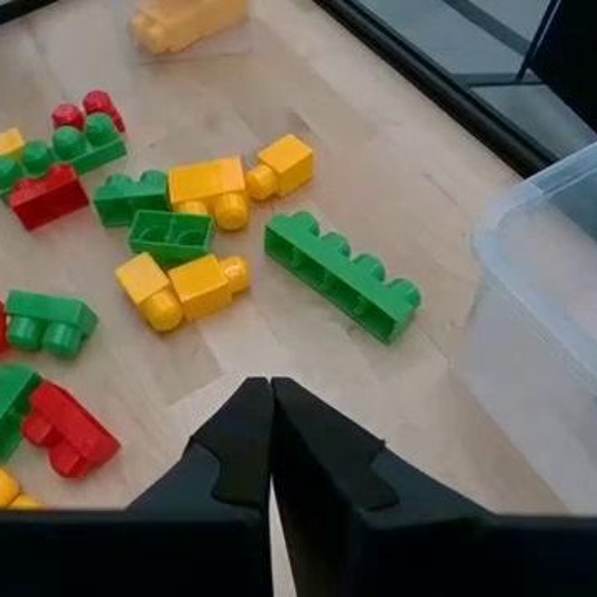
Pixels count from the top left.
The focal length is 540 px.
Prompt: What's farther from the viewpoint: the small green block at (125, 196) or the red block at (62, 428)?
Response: small green block

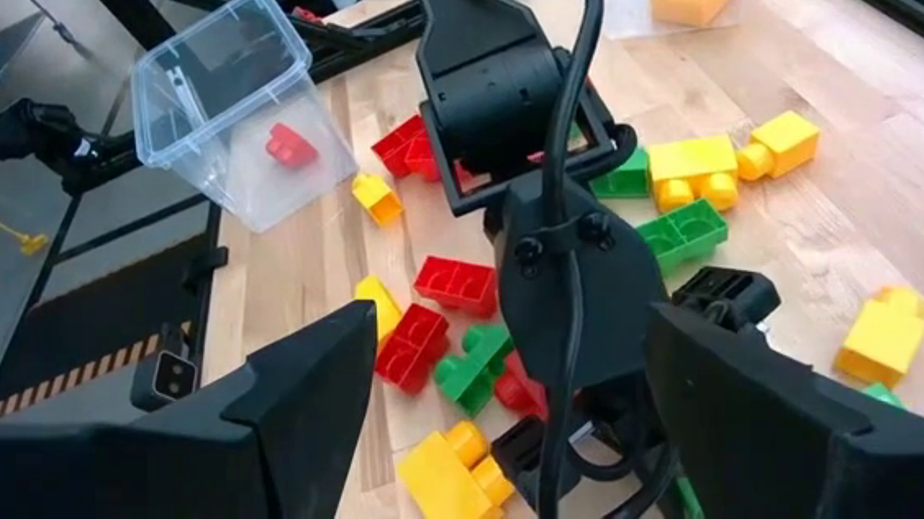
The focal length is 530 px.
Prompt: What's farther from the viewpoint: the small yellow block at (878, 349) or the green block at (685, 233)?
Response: green block

